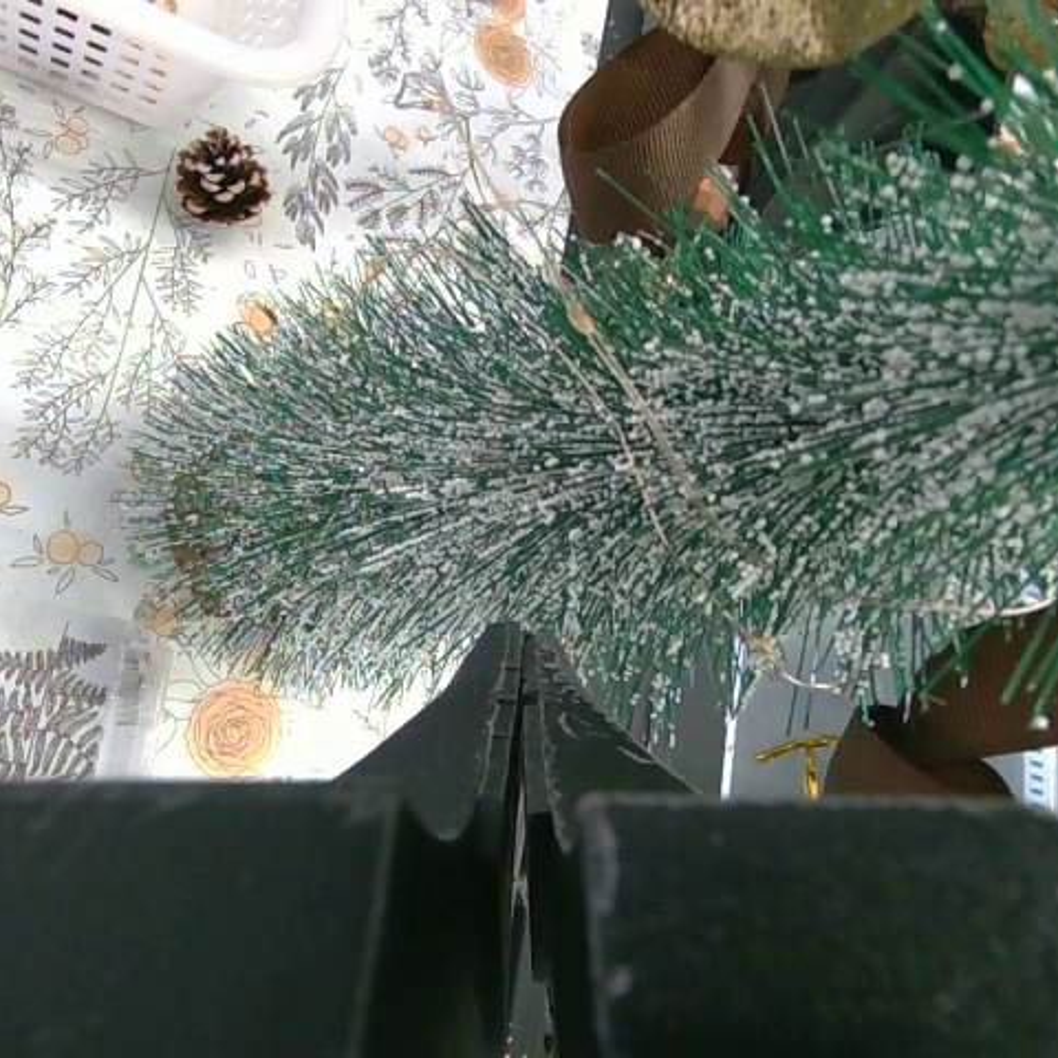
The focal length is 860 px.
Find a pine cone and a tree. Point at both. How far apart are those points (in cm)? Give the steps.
Pine cone: pixel (225, 188), depth ≈ 35.9 cm
Tree: pixel (907, 428), depth ≈ 11.4 cm
Difference across the image ≈ 22.2 cm
Depth difference = 35.9 - 11.4 = 24.5 cm
Total distance = √(difference across the image² + depth difference²) = √(22.2² + 24.5²) = 33.1 cm
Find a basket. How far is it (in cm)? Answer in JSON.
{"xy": [142, 60], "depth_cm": 30.5}
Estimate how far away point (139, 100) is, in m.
0.34
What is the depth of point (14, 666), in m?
0.31
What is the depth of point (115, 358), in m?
0.35
